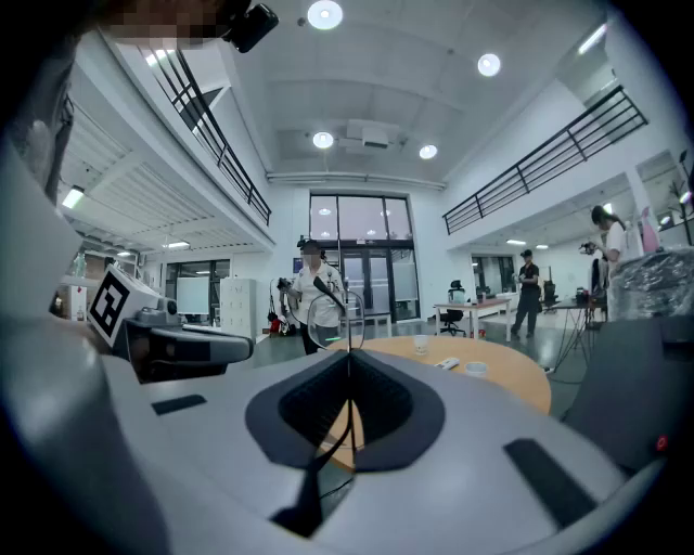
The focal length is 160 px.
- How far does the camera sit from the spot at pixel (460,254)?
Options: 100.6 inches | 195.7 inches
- 195.7 inches
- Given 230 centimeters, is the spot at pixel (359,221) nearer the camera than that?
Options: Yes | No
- No
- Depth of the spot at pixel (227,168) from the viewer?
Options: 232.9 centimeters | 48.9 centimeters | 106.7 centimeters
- 232.9 centimeters
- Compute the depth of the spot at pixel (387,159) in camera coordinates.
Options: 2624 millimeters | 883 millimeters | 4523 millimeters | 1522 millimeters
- 4523 millimeters
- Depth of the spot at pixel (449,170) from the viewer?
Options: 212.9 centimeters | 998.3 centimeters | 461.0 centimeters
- 461.0 centimeters
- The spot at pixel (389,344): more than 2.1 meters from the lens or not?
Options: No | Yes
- No
